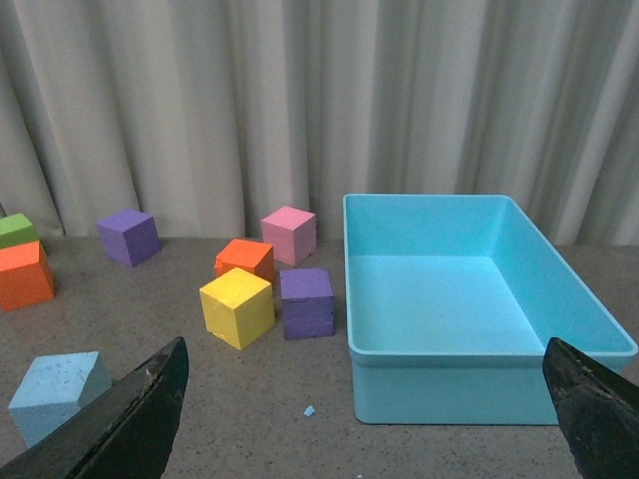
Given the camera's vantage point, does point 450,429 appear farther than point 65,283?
No

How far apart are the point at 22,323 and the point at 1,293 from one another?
0.049 meters

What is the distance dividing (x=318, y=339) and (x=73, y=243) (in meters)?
0.476

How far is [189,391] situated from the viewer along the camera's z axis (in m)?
0.438

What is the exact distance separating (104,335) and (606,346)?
53.5 centimetres

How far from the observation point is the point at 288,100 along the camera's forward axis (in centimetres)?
62.5

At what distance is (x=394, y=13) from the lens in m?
0.596

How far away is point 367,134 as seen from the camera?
2.145 ft

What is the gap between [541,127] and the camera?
644 mm

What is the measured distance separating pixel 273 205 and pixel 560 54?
18.51 inches

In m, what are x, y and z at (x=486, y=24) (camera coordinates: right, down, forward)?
(0.222, -0.287, 0.578)

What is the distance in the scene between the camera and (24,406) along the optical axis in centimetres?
35.0

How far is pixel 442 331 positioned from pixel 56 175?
638 mm

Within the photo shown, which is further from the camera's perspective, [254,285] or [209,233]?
[209,233]

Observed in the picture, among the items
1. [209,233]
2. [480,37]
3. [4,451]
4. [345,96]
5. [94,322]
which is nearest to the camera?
[4,451]

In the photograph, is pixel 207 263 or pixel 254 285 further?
pixel 207 263

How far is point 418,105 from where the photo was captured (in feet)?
2.219

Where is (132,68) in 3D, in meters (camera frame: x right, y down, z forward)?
(-0.271, -0.248, 0.632)

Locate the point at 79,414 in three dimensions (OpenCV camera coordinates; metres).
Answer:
(-0.041, 0.030, 0.072)

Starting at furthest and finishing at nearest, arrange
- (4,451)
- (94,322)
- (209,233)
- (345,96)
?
(209,233)
(345,96)
(94,322)
(4,451)

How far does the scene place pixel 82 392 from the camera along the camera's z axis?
36.5 cm

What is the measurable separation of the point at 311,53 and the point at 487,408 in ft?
1.688

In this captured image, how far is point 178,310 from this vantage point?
55.7 centimetres
